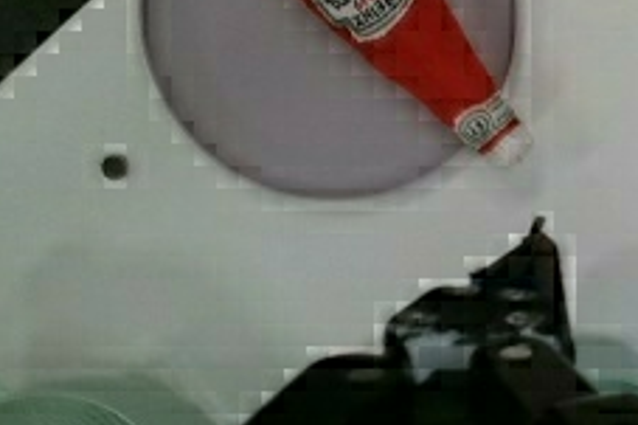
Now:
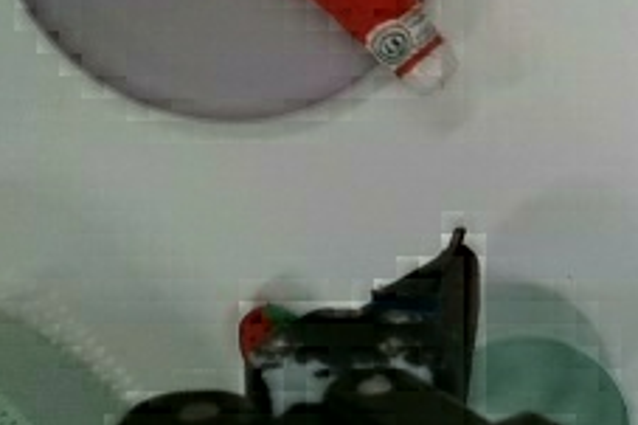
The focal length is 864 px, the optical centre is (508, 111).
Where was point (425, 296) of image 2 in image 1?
on the gripper
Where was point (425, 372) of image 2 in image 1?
on the gripper
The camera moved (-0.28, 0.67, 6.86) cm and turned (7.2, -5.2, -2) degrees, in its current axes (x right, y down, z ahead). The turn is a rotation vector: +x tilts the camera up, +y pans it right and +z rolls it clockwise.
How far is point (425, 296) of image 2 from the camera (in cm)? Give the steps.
Match in image 1: it moves with the camera, so can't triangulate
Estimated depth ≈ 12.7 cm
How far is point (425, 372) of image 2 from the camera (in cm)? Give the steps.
Match in image 1: it moves with the camera, so can't triangulate
Estimated depth ≈ 10.7 cm
